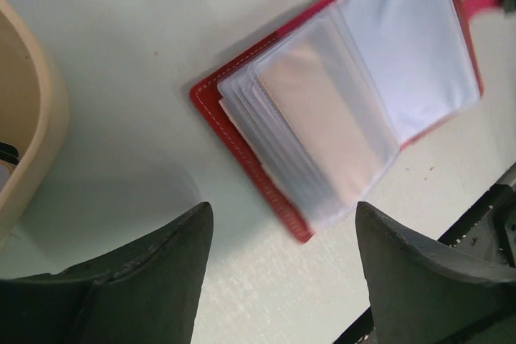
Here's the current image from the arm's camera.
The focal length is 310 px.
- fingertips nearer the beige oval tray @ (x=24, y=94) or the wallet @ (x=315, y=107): the wallet
